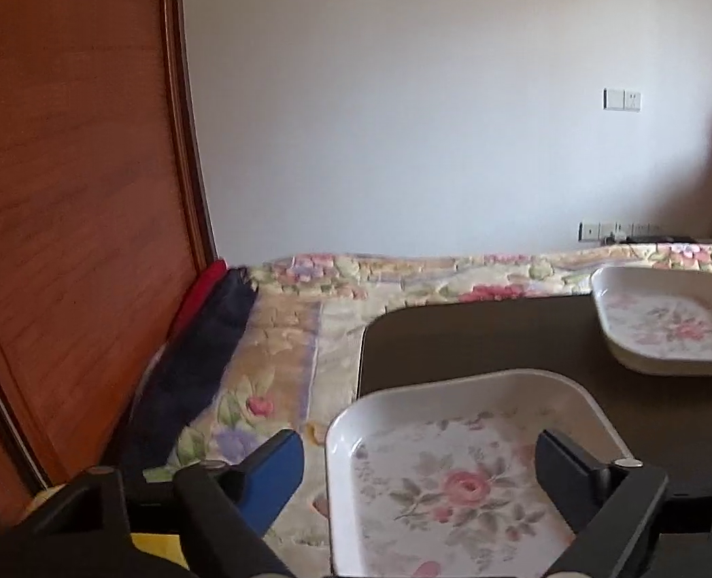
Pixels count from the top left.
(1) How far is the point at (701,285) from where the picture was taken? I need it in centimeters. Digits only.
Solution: 37.7
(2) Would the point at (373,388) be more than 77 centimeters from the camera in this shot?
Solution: No
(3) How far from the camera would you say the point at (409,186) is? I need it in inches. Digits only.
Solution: 81.8
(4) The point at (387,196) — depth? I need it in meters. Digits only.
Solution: 2.100
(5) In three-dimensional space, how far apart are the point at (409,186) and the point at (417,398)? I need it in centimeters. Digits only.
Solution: 186.2
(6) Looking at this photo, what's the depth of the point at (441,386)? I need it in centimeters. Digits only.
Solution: 29.3
